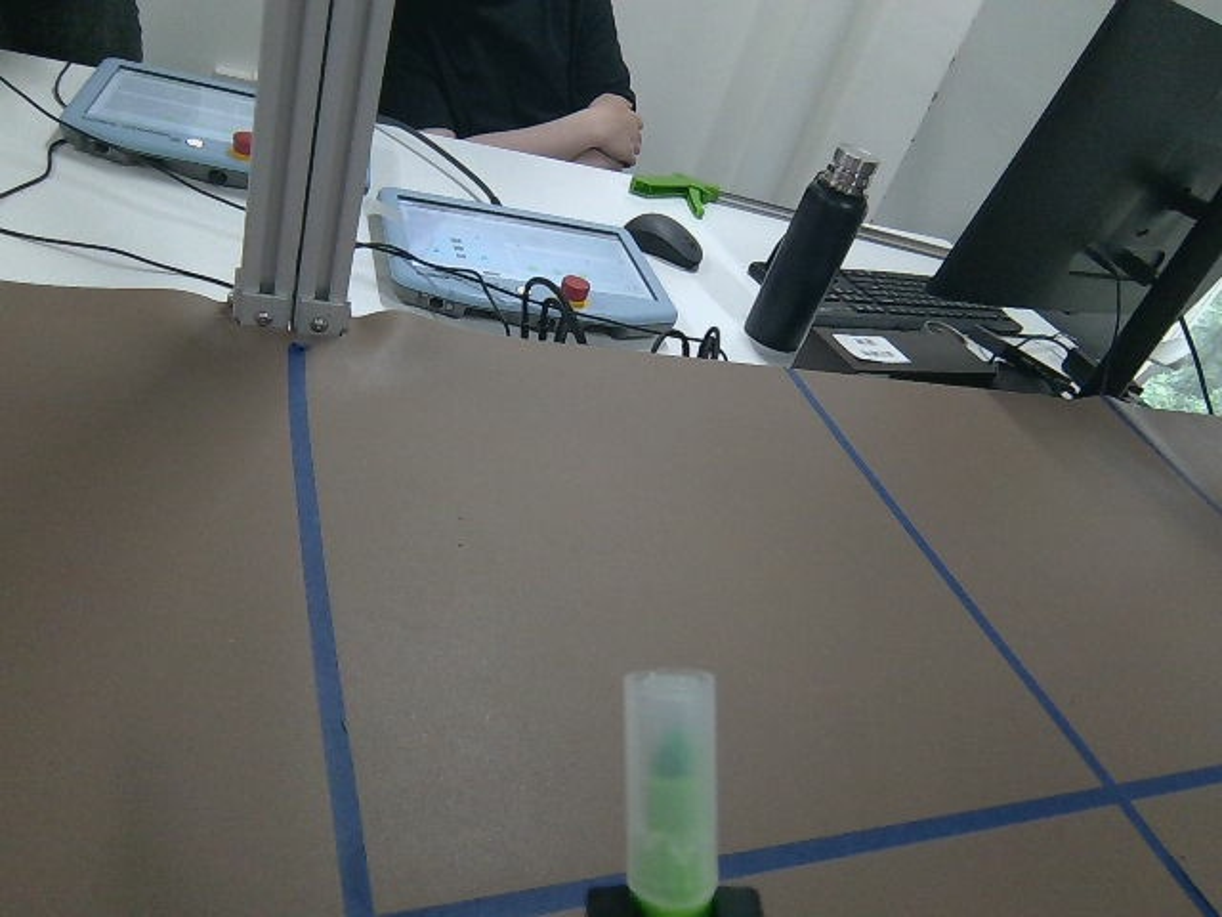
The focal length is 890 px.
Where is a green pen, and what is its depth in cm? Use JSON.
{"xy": [669, 702], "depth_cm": 15.5}
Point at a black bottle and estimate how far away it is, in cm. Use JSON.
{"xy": [812, 249], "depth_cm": 95.9}
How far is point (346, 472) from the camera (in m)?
0.48
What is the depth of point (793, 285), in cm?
98.4
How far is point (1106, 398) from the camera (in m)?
0.94
